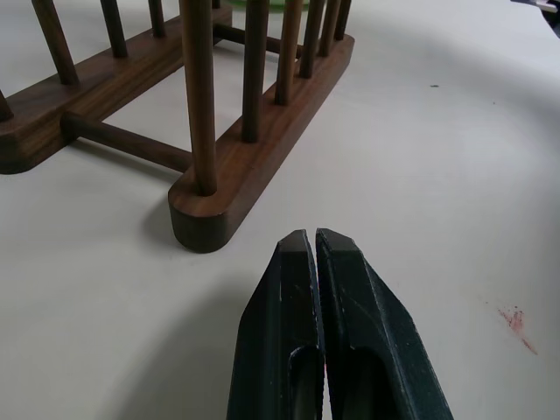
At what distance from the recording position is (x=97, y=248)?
12.6 centimetres

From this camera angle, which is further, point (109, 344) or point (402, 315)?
point (109, 344)

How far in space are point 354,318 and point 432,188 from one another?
13.0 centimetres

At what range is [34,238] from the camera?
0.412 ft

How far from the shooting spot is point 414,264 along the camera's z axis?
0.453ft

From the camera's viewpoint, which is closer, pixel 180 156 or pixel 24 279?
pixel 24 279

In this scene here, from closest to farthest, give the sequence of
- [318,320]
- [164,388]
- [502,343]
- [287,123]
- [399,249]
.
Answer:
1. [318,320]
2. [164,388]
3. [502,343]
4. [399,249]
5. [287,123]

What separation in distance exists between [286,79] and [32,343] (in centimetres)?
14.6

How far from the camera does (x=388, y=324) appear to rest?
65 millimetres

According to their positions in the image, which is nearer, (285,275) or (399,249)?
(285,275)

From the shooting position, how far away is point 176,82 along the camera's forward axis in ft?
0.724

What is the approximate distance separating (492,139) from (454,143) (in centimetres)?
3.1

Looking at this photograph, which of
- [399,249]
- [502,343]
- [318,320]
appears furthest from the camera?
[399,249]

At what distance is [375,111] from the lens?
225 millimetres

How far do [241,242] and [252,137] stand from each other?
0.047 meters

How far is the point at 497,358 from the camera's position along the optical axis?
114 millimetres

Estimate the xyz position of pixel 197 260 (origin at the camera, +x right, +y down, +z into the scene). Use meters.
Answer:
(-0.031, 0.018, 0.128)

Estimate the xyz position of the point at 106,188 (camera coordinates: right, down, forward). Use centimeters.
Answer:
(-7.5, -1.0, 14.8)

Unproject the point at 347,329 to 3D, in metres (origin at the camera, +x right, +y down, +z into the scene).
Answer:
(0.012, 0.021, 0.062)

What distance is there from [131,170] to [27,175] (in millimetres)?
43

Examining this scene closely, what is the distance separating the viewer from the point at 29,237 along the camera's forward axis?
125 mm

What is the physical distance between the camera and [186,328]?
0.109 m

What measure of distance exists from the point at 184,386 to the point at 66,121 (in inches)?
5.18
